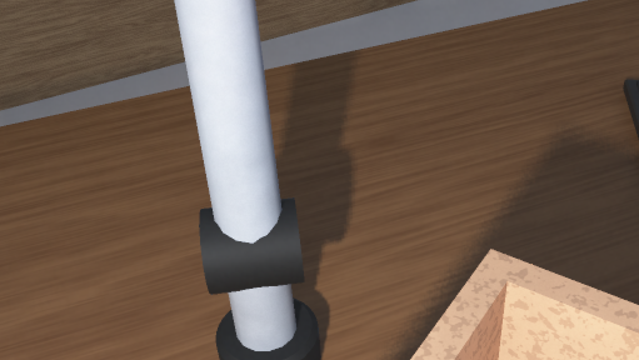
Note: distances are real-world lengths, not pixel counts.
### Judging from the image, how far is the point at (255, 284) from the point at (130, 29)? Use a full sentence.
The segment joining the point at (255, 284) and the point at (130, 29) has a length of 90.2 inches.

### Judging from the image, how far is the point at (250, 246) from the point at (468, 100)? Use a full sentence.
The segment joining the point at (250, 246) and the point at (468, 100) has a length of 15.9 inches.

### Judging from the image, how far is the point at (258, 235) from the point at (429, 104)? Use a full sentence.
The segment joining the point at (258, 235) and the point at (429, 104) has a length of 15.0 inches.

